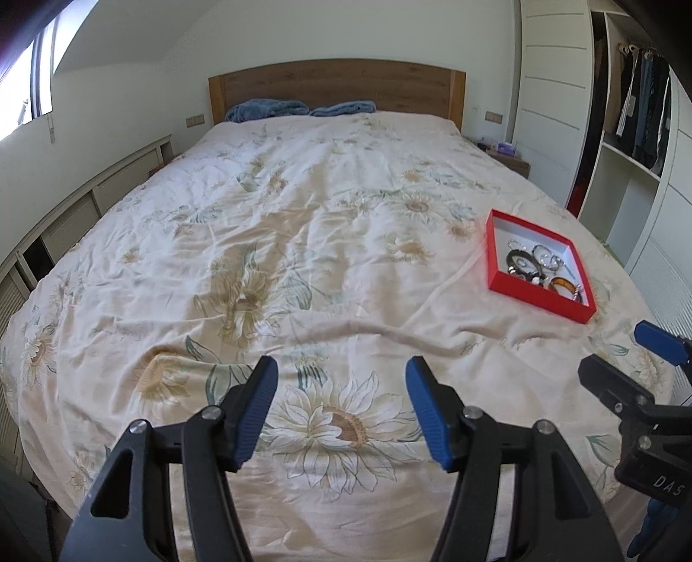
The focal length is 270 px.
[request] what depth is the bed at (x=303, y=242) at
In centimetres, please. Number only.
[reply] 44.0
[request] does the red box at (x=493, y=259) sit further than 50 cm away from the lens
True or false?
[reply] false
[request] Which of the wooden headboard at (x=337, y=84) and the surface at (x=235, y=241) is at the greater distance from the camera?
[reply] wooden headboard at (x=337, y=84)
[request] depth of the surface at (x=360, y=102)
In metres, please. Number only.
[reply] 1.302
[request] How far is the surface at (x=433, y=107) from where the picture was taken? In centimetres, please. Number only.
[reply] 152.3
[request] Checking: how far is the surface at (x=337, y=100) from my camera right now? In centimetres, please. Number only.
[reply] 150.4
